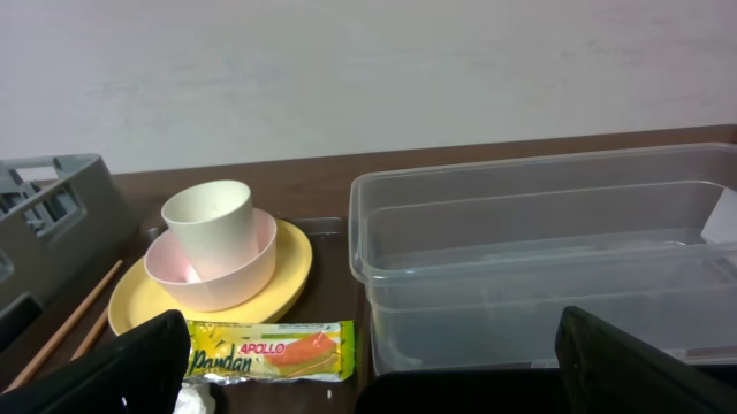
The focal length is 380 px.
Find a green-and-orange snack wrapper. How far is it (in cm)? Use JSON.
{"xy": [242, 352], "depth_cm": 27.0}
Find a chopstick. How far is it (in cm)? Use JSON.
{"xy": [31, 368], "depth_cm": 29.5}
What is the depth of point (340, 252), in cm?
38.9
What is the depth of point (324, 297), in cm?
33.6
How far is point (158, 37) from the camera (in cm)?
53.4
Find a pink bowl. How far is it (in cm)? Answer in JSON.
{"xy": [211, 294], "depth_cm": 31.3}
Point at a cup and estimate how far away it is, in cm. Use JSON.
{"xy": [223, 219], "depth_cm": 29.8}
